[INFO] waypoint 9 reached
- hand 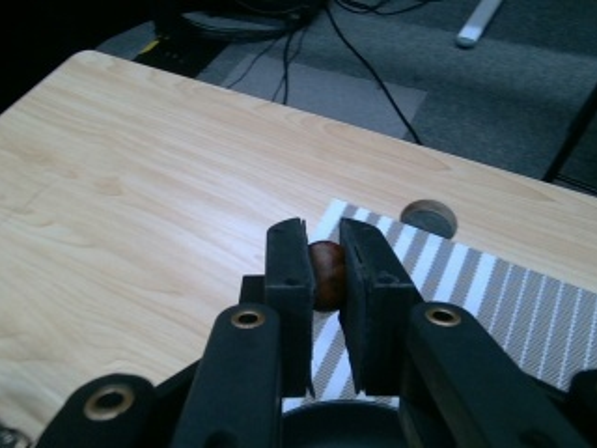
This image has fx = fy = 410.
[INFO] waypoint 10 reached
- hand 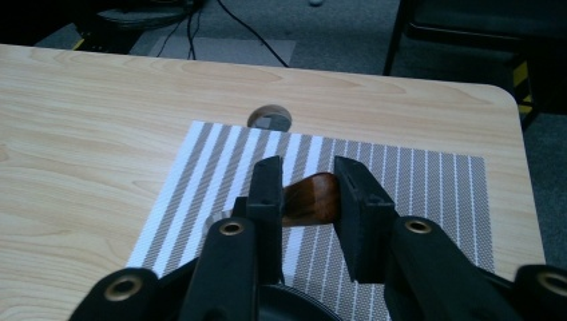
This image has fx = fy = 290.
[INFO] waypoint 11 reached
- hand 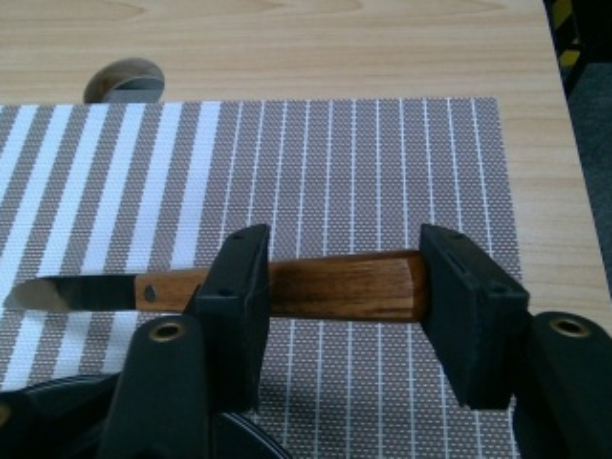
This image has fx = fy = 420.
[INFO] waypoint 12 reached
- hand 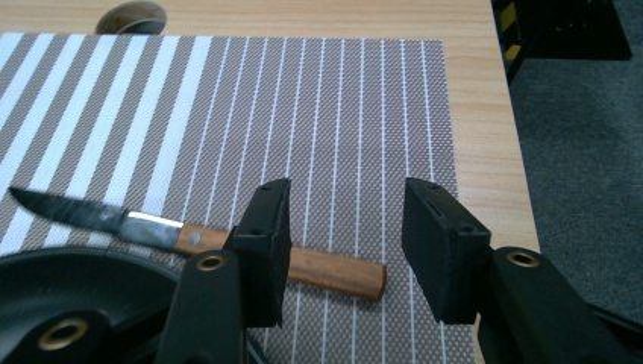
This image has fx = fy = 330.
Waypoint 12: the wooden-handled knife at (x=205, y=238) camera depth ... 16cm
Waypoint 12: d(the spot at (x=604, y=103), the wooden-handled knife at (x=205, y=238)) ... 121cm
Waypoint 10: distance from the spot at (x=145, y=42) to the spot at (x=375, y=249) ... 171cm
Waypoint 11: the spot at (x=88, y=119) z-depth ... 24cm
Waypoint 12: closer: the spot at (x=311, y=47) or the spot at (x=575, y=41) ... The spot at (x=311, y=47)
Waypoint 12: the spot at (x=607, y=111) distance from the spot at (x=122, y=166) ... 122cm
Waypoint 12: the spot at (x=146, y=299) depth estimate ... 14cm
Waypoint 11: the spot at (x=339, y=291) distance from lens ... 10cm
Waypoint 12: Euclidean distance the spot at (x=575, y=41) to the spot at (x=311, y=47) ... 120cm
